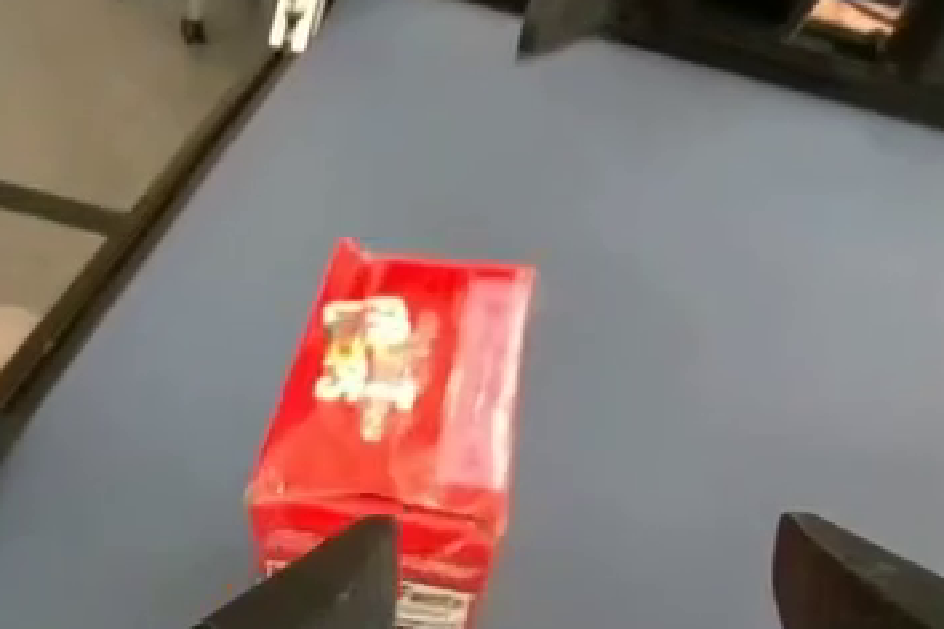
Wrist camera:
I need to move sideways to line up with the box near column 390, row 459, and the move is 3 centimetres left.
